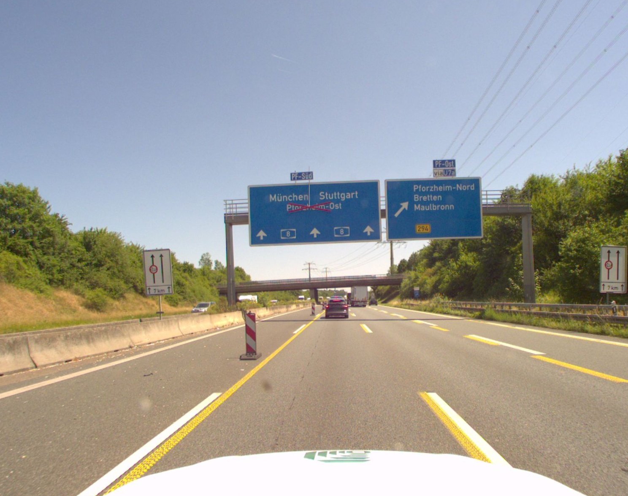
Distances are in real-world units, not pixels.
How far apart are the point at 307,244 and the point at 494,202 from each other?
14.0 metres

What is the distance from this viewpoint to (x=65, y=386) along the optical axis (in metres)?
7.49

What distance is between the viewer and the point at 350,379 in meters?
7.49

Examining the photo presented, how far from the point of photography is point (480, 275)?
43276 mm

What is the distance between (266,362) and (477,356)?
5314mm

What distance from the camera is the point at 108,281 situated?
2380 inches

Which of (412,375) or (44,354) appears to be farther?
(44,354)

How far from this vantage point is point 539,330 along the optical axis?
17.7 metres

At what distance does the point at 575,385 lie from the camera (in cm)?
657

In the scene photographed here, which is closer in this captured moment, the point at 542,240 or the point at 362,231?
the point at 362,231

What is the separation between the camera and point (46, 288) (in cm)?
4871

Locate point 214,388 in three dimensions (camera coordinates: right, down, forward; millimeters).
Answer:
(-1700, 2405, 6923)

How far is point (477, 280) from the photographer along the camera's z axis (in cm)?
4486

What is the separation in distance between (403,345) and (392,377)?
562 centimetres

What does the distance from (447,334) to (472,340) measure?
2585 millimetres

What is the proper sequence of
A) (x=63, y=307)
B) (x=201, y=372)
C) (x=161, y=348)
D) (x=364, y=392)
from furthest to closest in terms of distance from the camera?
(x=63, y=307)
(x=161, y=348)
(x=201, y=372)
(x=364, y=392)

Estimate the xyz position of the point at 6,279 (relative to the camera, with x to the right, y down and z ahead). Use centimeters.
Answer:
(-3307, 349, 4565)

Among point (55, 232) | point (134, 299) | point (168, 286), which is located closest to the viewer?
point (168, 286)

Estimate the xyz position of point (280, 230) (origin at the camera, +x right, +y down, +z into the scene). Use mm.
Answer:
(-2294, -1163, 29187)

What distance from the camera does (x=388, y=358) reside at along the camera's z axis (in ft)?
33.3

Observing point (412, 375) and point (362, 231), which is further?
point (362, 231)

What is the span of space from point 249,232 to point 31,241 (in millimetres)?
36331

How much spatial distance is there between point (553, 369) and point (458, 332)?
9.17 metres
